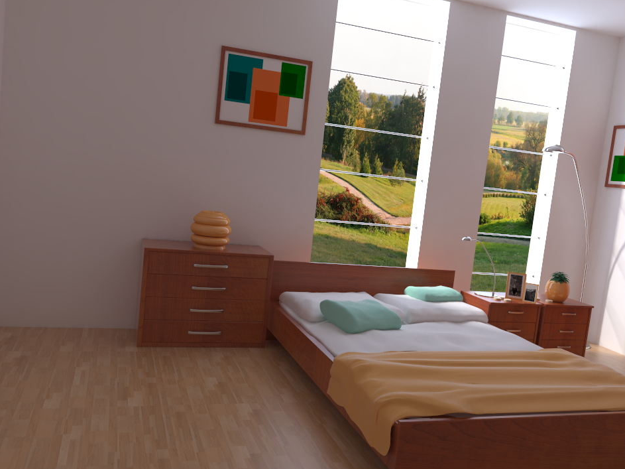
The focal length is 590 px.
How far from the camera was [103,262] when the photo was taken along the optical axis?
12.8 ft

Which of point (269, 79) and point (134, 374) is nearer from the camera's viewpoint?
point (134, 374)

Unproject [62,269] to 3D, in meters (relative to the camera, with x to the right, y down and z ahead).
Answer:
(-1.62, 0.23, 3.82)

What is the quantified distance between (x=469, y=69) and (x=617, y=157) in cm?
151

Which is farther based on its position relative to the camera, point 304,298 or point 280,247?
point 280,247

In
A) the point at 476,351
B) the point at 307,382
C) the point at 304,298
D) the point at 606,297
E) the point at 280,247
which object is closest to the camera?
the point at 476,351

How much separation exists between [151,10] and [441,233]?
2658 mm

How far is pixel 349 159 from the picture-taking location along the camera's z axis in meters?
6.55

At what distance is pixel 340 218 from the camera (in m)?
6.62

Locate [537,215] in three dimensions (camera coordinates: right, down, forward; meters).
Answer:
(1.96, -0.17, 5.10)

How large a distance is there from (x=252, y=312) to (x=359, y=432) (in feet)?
4.91

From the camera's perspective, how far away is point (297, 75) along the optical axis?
163 inches

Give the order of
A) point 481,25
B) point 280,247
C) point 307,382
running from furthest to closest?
point 481,25
point 280,247
point 307,382

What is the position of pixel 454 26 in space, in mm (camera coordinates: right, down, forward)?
(1086, -1580, 4469)

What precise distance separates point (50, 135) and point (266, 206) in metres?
1.47

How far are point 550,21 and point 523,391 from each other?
3.39 m

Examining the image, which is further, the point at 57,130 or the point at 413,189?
the point at 413,189

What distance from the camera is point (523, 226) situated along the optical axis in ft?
22.4

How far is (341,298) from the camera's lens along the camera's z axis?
12.5 feet

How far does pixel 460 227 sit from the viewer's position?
185 inches

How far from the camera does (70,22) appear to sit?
144 inches

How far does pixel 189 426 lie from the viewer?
2.62 m

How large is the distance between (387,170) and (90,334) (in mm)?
3923
